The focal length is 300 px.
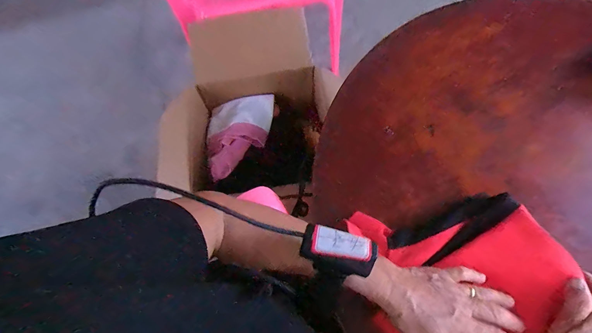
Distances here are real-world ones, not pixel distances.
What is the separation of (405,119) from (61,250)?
1.457ft

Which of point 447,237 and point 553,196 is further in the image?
point 553,196

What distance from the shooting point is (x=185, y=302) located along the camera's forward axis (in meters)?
0.278

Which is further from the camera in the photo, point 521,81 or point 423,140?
point 521,81

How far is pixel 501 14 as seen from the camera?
1.801 ft

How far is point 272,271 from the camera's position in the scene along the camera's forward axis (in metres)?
0.324

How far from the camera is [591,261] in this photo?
37.8cm

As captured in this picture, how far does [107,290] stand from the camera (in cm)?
23.8

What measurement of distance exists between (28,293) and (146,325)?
0.092 meters

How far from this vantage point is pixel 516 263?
13.67 inches

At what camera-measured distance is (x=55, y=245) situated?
20.3 centimetres

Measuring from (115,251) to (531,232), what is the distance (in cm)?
43.2

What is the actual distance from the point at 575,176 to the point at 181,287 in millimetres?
534

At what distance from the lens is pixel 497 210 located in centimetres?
37.6

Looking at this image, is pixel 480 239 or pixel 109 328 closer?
pixel 109 328

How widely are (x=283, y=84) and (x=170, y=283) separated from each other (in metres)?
0.665

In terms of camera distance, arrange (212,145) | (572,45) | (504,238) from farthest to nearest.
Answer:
1. (212,145)
2. (572,45)
3. (504,238)

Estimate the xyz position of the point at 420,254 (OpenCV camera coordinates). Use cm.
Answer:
(15.3, 10.8, 36.8)

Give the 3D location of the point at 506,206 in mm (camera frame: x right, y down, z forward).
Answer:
(262, 49, 373)

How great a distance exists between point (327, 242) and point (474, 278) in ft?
0.661

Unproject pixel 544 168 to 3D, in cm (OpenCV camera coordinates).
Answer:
(36.2, 0.3, 43.4)

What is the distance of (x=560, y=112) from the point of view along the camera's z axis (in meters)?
0.474

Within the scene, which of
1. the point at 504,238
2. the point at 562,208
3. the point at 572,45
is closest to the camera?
the point at 504,238
